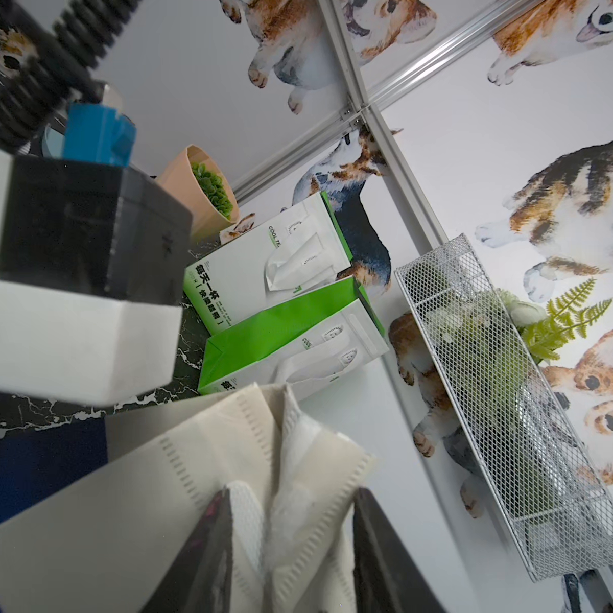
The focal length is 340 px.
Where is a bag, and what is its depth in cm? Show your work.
Pixel: (290, 256)
Opposite edges: (194, 307), (339, 229)
Size in the image = sqrt((339 - 194)**2 + (307 - 229)**2) = 165 px
Actual size ~ 26.1 cm
Distance = focal length * actual size / size in the image = 340 * 26.1 / 165 = 53.8 cm
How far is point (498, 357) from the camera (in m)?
0.431
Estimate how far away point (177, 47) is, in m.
0.534
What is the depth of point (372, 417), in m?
0.599
